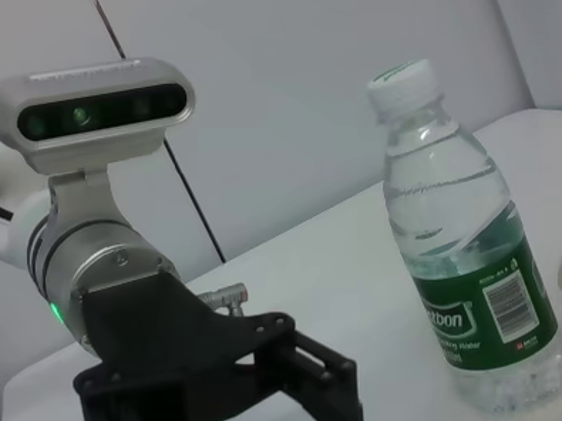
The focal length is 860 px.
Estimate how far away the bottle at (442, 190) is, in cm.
42.4
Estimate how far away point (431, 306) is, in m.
0.428
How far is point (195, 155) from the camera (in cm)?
84.1
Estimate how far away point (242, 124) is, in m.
0.846
